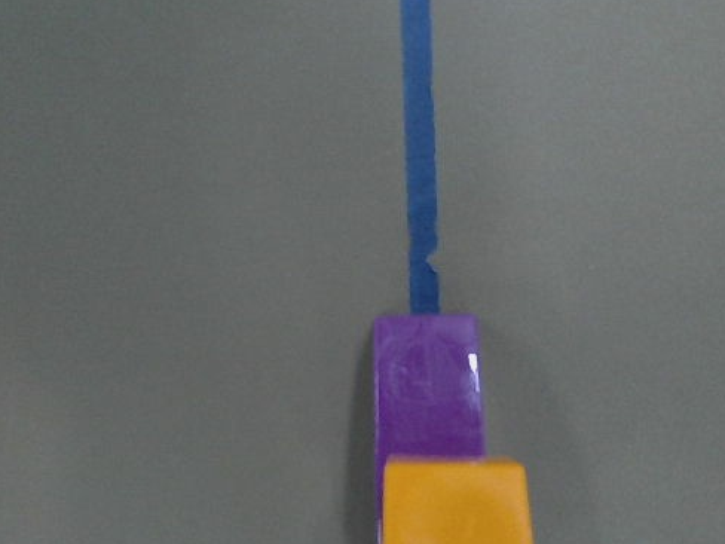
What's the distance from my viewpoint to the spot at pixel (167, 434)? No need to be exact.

Roughly 0.23m from the viewpoint.

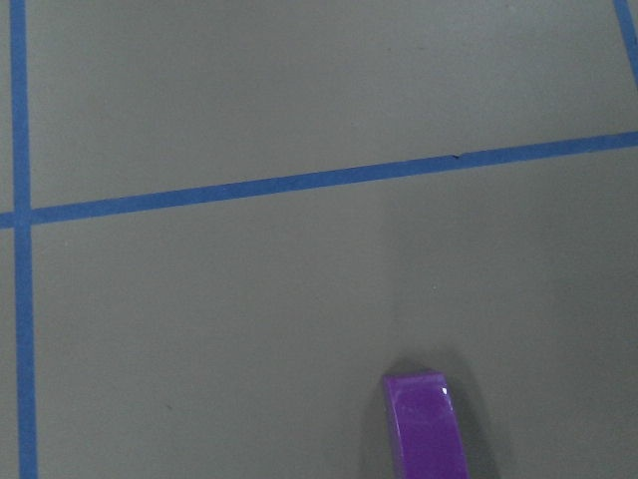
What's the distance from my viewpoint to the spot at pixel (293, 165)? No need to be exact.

Roughly 0.29m from the viewpoint.

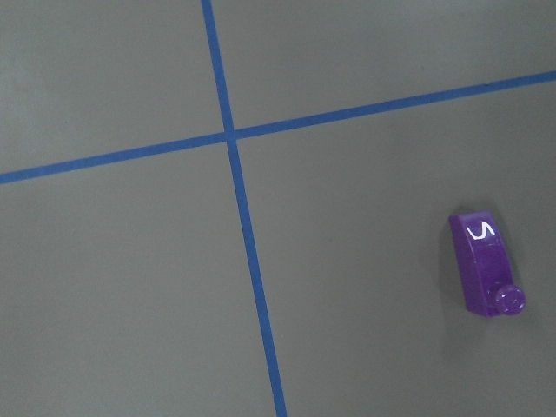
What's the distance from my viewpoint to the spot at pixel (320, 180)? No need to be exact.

Roughly 0.39m from the viewpoint.

